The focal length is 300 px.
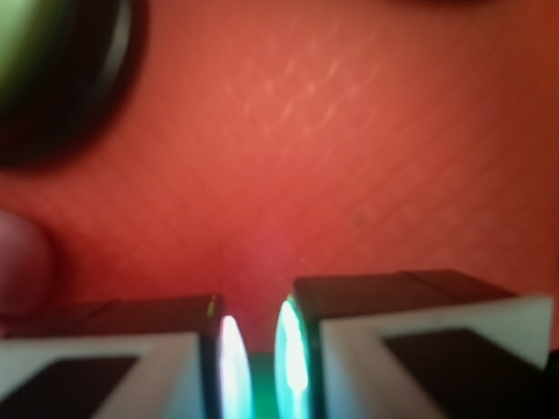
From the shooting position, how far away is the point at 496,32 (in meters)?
0.080

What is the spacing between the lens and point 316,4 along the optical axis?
3.16 inches

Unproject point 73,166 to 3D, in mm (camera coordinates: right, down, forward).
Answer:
(-63, -13, 86)

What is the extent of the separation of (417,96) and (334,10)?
33mm

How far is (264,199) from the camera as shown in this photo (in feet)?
0.280

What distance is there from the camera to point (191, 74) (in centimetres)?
8.3

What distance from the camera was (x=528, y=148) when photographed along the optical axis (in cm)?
8.3

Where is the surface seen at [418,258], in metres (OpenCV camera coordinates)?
(0.040, 0.014, 0.086)

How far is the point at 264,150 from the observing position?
0.276 feet

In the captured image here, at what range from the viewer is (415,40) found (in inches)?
3.18

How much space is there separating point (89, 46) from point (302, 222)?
0.071 m

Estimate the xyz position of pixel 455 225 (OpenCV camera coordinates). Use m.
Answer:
(0.050, 0.005, 0.085)

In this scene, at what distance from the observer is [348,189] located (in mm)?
85

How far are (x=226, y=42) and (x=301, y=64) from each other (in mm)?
22

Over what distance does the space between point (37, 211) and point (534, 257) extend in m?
0.153

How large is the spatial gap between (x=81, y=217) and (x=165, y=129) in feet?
0.125

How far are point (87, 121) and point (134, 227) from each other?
3.4 centimetres

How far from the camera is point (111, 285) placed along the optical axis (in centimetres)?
8.8
